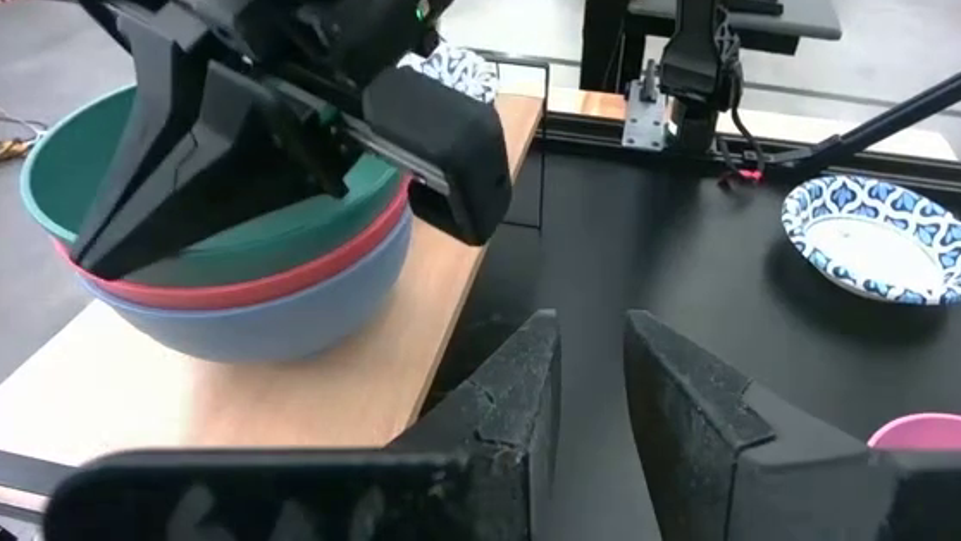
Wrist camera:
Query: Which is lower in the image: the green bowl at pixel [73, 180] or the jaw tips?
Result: the jaw tips
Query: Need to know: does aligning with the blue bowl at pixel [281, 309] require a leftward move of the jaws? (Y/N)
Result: Y
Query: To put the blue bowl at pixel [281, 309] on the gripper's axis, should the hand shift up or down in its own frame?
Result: down
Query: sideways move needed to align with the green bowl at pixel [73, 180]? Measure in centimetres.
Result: left 21.1 centimeters
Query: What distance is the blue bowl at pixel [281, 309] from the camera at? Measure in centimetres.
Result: 21.7 centimeters
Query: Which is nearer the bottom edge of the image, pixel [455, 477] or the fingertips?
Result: pixel [455, 477]
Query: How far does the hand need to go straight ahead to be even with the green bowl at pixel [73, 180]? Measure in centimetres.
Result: 13.2 centimeters
